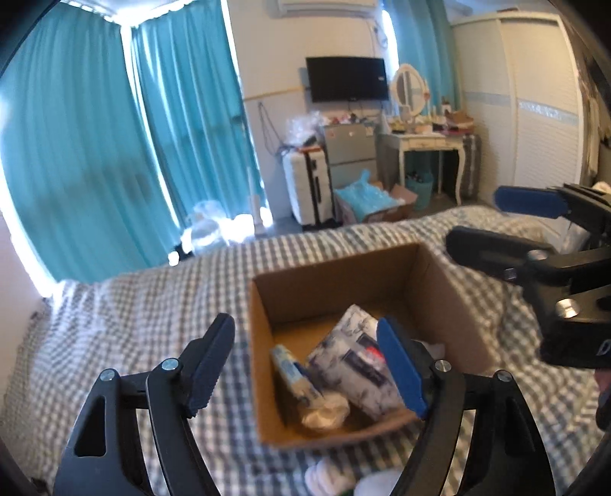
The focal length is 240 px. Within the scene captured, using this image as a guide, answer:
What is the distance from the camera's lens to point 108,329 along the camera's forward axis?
13.18 inches

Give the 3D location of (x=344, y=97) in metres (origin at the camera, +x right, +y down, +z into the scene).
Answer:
(0.356, -1.349, 1.642)

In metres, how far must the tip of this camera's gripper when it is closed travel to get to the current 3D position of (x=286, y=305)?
0.17

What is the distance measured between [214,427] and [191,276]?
30.3 centimetres

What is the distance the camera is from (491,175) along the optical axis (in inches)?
65.74

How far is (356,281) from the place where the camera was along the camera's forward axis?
292 mm

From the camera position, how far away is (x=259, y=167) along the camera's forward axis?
1952 mm

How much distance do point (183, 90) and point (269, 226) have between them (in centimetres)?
151.4

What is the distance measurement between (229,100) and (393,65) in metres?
1.52

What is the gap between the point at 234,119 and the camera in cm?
175.7

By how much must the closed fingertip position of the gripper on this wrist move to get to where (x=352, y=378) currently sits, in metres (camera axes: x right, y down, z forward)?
(0.050, 0.088, 0.080)

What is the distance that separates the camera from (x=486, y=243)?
0.08 meters

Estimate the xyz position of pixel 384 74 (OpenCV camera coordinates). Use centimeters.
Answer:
(72.9, -162.3, 154.2)

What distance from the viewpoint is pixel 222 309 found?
0.36 meters

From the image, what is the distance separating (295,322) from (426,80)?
97.70 inches

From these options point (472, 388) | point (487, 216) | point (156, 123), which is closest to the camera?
point (472, 388)

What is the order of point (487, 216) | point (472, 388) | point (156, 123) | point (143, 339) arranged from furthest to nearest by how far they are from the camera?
1. point (156, 123)
2. point (487, 216)
3. point (143, 339)
4. point (472, 388)

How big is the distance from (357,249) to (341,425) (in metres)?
0.31

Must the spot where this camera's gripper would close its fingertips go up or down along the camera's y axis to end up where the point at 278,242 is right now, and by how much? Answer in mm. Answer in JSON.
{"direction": "up", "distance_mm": 62}

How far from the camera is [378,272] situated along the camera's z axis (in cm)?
29.0

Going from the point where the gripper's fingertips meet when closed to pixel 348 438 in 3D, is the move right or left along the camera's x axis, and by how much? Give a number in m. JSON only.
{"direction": "right", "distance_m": 0.034}

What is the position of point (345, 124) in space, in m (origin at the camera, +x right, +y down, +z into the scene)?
(0.312, -0.968, 1.524)

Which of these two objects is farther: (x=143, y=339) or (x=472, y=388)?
(x=143, y=339)

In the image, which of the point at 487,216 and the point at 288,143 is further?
the point at 288,143

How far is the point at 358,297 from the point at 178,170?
2114 millimetres

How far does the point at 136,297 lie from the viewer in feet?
1.36
